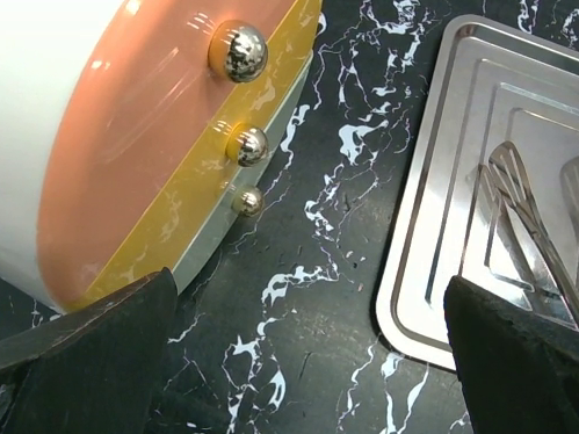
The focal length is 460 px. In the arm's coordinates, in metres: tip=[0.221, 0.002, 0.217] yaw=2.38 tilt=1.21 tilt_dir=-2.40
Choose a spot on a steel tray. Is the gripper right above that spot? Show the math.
Steel tray: at (505, 85)
Going straight down, the gripper lands at: (269, 342)
Gap right in the picture ≈ 0.226 m
Gap up in the picture ≈ 0.251 m
Picture right, in the arm's axes = (cos(yaw), sin(yaw)) = (cos(2.38), sin(2.38)) = (-0.724, 0.690)
Picture up, in the arm's axes = (-sin(yaw), cos(yaw)) = (-0.690, -0.724)
Move = gap right × picture right + gap up × picture up = 0.226 × (-0.724, 0.690) + 0.251 × (-0.690, -0.724) = (-0.337, -0.026) m
New position = tip + move = (0.221, 0.002) + (-0.337, -0.026) = (-0.116, -0.024) m
Length of the move = √((-0.337)² + (-0.026)²) = 0.338 m
Lined up (within 0.02 m)? 0.338 ≥ 0.02, so no
